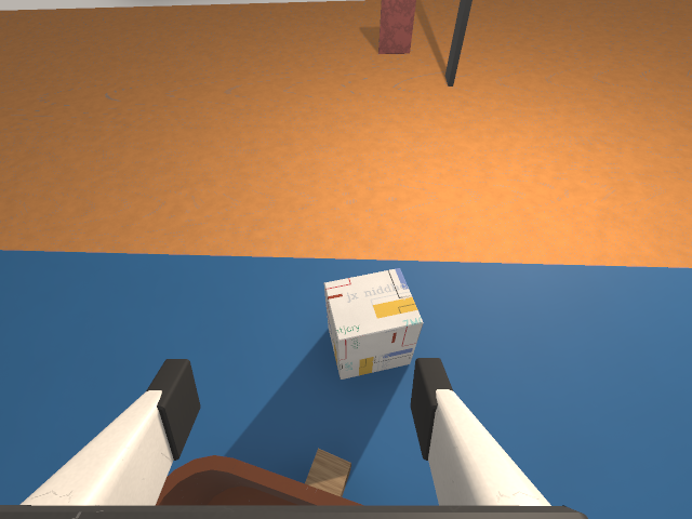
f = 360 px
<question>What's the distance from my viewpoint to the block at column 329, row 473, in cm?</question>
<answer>The depth is 26.4 cm.</answer>
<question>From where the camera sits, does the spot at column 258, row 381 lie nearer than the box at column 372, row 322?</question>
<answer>No.</answer>
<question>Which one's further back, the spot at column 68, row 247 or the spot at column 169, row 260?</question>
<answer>Looks like the spot at column 68, row 247.</answer>
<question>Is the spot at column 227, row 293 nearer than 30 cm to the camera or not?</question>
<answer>No.</answer>
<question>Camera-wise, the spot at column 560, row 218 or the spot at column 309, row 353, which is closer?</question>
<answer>Pretty sure it's the spot at column 309, row 353.</answer>
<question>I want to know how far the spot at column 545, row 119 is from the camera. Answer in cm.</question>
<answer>Roughly 228.0 cm.</answer>
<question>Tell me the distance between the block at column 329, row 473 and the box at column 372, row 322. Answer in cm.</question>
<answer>Around 11.5 cm.</answer>
